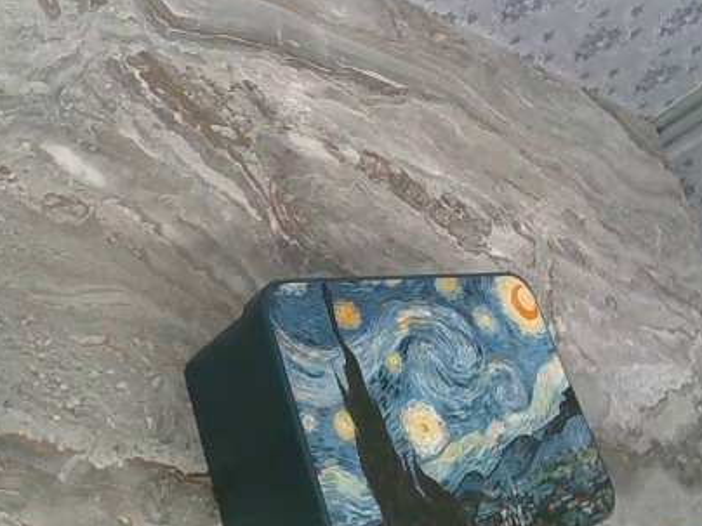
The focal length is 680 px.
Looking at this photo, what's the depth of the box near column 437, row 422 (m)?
roughly 0.277 m

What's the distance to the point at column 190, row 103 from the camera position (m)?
roughly 0.384 m

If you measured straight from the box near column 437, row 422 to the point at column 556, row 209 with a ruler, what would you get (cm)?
roughly 36.5 cm

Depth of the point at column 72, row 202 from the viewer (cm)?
roughly 30.7 cm

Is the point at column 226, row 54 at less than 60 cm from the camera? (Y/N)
Y

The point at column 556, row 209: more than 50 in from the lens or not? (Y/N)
N

